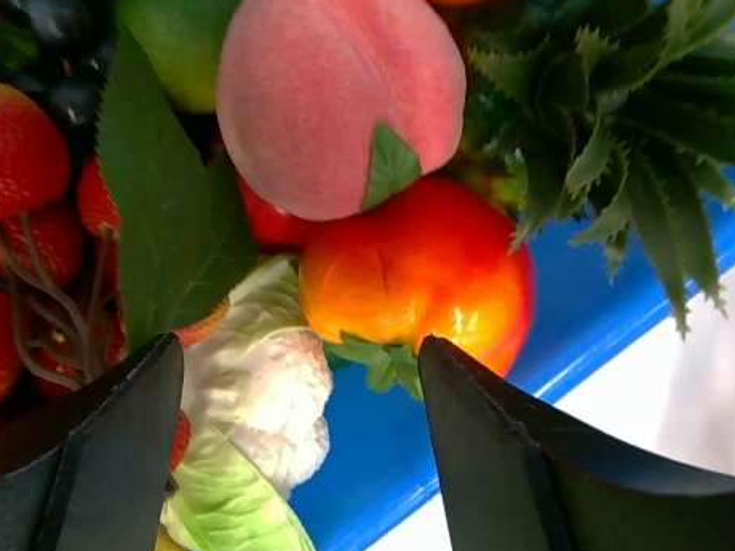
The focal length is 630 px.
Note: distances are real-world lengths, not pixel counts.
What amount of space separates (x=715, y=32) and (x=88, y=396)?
0.145 meters

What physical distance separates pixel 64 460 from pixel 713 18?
0.149 meters

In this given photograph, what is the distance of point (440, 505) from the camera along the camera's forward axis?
374 millimetres

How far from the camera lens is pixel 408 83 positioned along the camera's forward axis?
0.171m

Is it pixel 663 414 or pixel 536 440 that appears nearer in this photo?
pixel 536 440

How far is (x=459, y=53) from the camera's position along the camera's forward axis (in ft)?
0.606

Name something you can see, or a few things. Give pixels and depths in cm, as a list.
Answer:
- peach (336, 77): 16.6 cm

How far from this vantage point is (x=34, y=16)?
175mm

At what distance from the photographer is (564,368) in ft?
0.727

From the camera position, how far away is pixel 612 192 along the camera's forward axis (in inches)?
6.95

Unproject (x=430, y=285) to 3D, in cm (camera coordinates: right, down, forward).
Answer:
(1.9, 0.3, 19.1)

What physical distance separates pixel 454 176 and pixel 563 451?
0.146m

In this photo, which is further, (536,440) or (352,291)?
(352,291)

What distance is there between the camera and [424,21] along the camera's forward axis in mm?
173

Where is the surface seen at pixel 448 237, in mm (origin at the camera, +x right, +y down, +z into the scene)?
(24, -12, 195)

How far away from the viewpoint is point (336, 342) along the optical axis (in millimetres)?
213

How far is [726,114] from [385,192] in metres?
0.086

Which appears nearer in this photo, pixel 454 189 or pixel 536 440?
pixel 536 440
